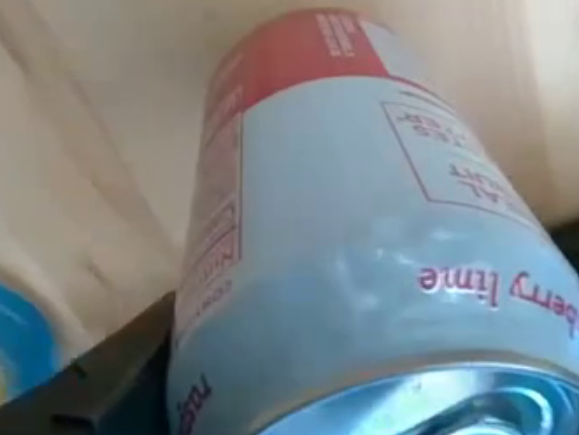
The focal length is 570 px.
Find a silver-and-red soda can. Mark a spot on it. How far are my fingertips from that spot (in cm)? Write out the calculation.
Where the fingertips would meet: pixel (399, 320), depth ≈ 10.9 cm
Silver-and-red soda can: pixel (369, 330), depth ≈ 6.6 cm
Forward = object depth − fingertip depth = 6.6 − 10.9 = -4.3 cm
Right of the fingertips ≈ -0.8 cm
Down from the fingertips ≈ -0.6 cm
Straight-line distance = √(forward² + right² + down²) = √((-4.3)² + (-0.8)² + (-0.6)²) = 4.4 cm
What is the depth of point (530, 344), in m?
0.07
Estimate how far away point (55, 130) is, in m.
0.20
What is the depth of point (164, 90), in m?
0.19
